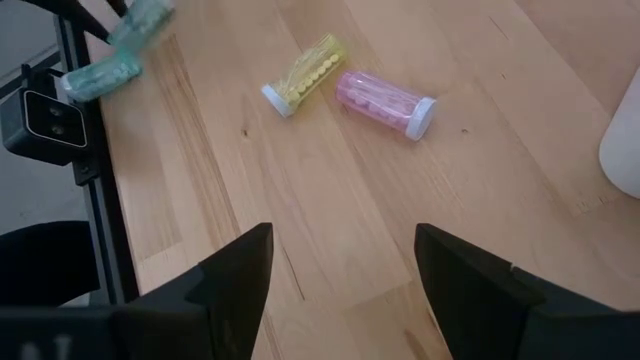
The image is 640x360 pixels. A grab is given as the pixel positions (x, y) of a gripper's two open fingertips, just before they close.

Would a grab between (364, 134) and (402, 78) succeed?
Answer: Yes

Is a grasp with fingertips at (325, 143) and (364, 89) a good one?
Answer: No

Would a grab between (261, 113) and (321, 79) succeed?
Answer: No

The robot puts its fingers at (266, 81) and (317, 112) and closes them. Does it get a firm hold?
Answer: Yes

